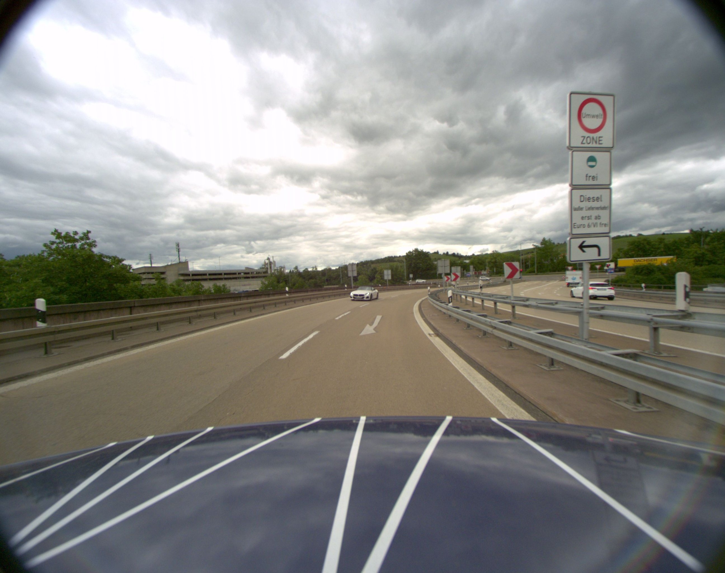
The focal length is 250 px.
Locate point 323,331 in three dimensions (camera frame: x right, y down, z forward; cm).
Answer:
(-146, 150, 912)

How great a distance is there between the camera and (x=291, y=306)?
1755 cm

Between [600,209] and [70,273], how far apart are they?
81.4 ft

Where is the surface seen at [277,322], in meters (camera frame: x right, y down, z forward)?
(-3.78, 1.44, 11.08)

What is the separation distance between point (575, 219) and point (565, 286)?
53.3 meters

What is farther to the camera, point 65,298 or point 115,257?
point 115,257

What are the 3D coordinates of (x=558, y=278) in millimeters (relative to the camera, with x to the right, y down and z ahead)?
(53365, -2966, 69915)

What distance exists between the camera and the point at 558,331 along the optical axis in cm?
632

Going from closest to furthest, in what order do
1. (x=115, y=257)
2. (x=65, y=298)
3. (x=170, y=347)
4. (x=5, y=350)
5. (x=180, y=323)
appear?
(x=5, y=350), (x=170, y=347), (x=180, y=323), (x=65, y=298), (x=115, y=257)

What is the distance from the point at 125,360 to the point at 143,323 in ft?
6.13

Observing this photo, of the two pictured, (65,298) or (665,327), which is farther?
(65,298)

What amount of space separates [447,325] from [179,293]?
20.9 m

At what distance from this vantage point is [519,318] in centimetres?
849

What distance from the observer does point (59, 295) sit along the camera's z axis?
14.7 metres

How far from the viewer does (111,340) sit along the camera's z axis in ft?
21.8

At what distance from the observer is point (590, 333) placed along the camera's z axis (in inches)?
249

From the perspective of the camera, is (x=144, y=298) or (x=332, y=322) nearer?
(x=332, y=322)

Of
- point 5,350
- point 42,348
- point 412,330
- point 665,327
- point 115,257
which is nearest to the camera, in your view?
point 665,327

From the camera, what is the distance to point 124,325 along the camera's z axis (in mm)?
6613

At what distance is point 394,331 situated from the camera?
346 inches

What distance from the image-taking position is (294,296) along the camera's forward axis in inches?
684

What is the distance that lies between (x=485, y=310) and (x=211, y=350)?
977 cm

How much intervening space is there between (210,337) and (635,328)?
1027cm
